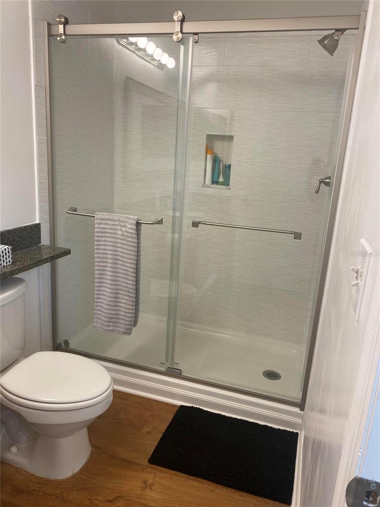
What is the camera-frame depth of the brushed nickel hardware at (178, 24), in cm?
176.0
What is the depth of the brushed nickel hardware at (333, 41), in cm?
184.9
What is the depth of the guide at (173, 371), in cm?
217.2
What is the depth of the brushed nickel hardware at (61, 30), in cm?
193.1
